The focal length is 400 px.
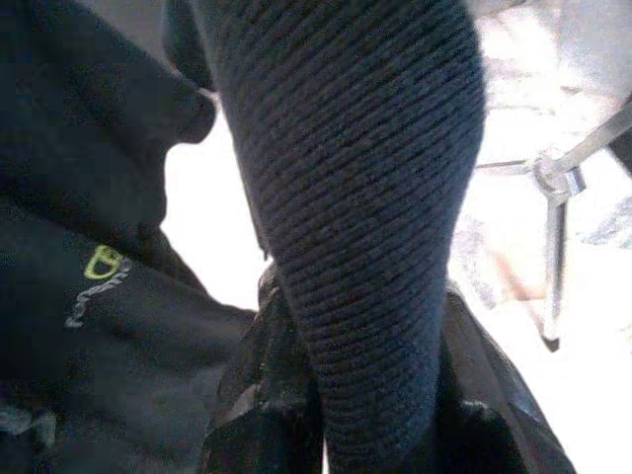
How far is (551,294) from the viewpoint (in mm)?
667

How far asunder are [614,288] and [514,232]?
0.21m

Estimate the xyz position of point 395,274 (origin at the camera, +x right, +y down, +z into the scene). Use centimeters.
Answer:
(1.0, 0.5, 5.3)

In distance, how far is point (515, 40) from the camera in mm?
1035

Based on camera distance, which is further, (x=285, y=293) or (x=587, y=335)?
(x=587, y=335)

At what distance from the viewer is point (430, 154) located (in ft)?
0.17

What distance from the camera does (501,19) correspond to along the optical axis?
106.7 cm

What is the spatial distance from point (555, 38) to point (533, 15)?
94 mm

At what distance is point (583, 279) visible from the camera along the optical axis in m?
0.80

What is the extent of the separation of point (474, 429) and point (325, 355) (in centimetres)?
2.3

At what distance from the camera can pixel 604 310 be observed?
30.46 inches

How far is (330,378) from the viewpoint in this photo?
0.187 feet

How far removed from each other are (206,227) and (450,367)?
2.724 ft

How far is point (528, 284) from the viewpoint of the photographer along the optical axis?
2.609ft

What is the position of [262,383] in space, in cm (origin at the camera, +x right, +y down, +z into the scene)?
(-0.8, 2.1, 5.8)

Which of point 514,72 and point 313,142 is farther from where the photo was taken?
point 514,72

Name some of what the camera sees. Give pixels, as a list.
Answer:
- jacket [89,327]
